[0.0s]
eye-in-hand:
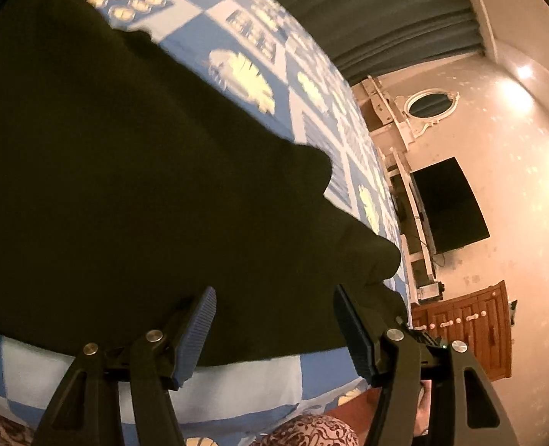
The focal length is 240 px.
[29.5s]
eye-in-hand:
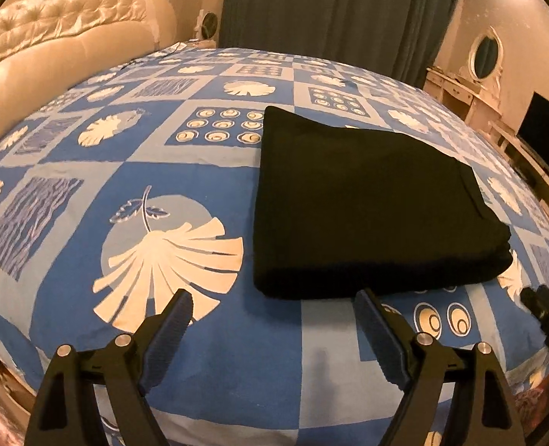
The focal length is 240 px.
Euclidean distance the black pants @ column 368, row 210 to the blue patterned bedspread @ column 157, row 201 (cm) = 19.5
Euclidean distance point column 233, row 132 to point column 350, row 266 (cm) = 27.4
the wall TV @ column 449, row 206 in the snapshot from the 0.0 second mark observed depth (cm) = 159.6
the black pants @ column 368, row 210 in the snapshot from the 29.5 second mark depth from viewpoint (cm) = 16.8
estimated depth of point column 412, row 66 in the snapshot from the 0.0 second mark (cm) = 244.8
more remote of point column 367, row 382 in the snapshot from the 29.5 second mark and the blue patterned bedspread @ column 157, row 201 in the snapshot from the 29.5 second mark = blue patterned bedspread @ column 157, row 201 in the snapshot from the 29.5 second mark
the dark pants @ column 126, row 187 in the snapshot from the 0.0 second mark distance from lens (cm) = 11.3
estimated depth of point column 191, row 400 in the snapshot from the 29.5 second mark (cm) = 10.4
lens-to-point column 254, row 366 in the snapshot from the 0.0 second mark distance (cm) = 14.7
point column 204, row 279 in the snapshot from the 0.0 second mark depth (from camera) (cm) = 13.8
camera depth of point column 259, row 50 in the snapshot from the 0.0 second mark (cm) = 37.4
